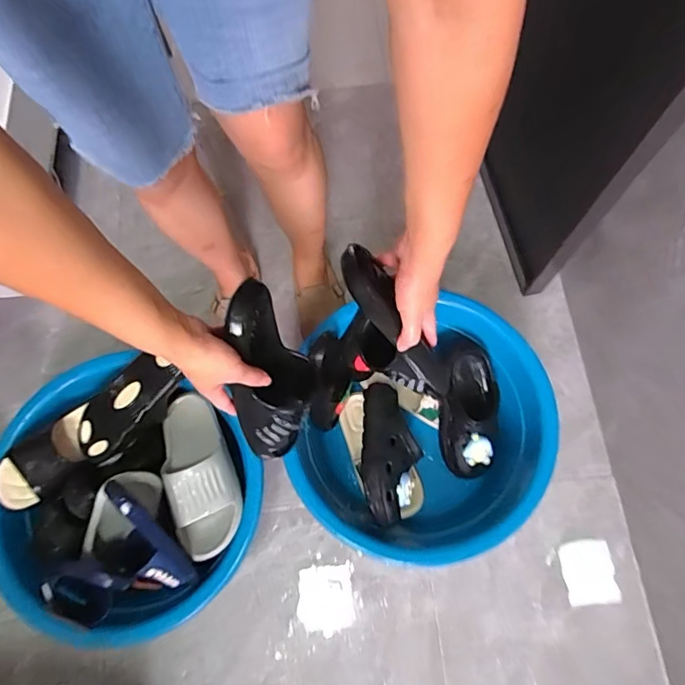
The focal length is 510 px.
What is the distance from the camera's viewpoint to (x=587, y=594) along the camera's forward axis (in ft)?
2.915

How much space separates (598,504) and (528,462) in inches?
8.74

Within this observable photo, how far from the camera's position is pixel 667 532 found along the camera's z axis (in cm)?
80.1

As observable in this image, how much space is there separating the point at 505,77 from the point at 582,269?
30.09 inches

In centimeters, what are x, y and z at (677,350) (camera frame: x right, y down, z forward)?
(49.0, 1.2, 74.0)

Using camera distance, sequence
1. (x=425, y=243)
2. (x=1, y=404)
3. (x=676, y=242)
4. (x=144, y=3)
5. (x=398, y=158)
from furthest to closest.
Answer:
(x=398, y=158), (x=1, y=404), (x=676, y=242), (x=144, y=3), (x=425, y=243)

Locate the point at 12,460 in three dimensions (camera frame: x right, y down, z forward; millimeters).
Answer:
(-545, 195, 835)

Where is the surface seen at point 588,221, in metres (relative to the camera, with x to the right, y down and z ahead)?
(0.377, -0.185, 0.773)

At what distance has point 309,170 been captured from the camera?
74.8 cm

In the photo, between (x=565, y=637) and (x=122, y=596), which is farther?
(x=565, y=637)

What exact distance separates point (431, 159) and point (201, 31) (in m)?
0.314

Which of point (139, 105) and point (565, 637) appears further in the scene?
point (565, 637)

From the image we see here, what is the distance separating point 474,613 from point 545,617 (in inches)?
4.82

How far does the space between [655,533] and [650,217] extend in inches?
20.23

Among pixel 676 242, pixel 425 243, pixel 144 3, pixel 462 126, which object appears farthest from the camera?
pixel 676 242

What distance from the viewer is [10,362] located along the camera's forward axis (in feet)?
3.581

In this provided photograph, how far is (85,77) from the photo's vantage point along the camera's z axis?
1.700ft

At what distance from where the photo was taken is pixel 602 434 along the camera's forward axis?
3.203 ft

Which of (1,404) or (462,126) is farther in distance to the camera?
(1,404)

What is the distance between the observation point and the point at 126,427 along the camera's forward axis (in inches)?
33.74

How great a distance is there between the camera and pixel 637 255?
2.717 feet

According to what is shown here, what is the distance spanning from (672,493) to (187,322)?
770 mm

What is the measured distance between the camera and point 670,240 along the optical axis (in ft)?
2.410
